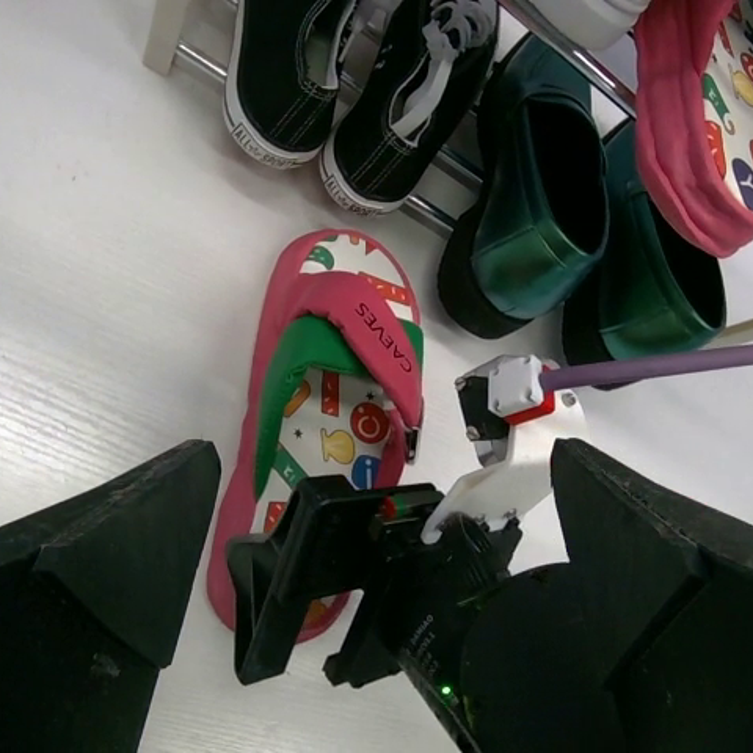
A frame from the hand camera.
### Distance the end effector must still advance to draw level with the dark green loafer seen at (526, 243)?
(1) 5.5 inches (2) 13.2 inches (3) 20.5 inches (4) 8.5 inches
4

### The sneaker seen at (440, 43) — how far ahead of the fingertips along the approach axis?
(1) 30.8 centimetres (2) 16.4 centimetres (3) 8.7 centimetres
1

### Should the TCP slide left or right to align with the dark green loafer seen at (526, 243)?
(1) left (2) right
2

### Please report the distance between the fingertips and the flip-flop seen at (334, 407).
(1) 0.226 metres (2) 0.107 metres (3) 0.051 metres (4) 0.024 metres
1

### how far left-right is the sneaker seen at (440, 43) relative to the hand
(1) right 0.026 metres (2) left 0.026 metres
1

